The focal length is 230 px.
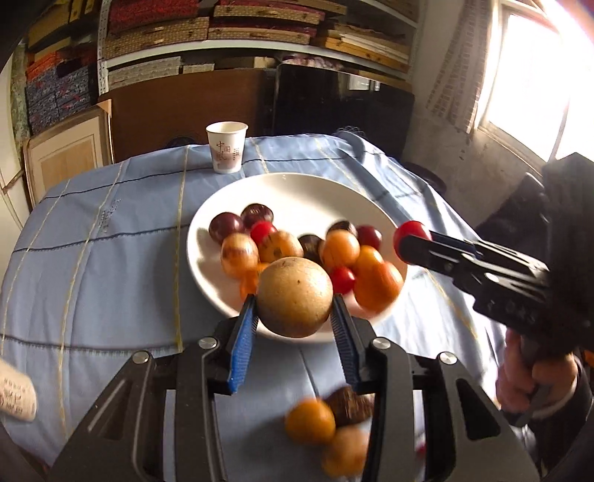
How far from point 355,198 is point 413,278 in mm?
144

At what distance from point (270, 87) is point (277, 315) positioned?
1225mm

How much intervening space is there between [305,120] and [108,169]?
100.4cm

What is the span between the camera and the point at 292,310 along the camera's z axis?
104 mm

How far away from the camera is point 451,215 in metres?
0.38

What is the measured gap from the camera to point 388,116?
3.989 feet

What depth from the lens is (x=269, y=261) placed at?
0.22 m

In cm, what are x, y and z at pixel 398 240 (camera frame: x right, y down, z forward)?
(7.3, -0.3, 14.9)

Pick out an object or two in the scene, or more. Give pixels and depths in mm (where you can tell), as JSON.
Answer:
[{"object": "paper cup", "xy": [227, 152], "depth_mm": 358}, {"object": "dark brown fruit", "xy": [349, 406], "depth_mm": 141}, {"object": "white mug", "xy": [15, 395]}, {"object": "white bowl", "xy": [297, 193], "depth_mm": 341}, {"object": "tomato", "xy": [410, 232], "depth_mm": 145}, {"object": "round tan fruit", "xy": [295, 297], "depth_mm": 106}]

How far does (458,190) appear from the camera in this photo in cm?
118.8

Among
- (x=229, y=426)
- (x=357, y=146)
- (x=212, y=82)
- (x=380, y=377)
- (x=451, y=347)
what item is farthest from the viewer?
(x=212, y=82)

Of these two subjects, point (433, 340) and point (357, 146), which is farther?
point (357, 146)

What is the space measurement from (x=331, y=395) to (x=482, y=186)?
1.49 m

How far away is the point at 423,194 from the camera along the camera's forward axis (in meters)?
0.42

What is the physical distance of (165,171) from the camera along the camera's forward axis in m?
0.38

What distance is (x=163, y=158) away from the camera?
1.329ft

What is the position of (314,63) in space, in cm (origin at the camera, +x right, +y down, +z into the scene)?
(11.6, -101.8, 98.2)

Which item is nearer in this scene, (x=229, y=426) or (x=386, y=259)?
(x=229, y=426)
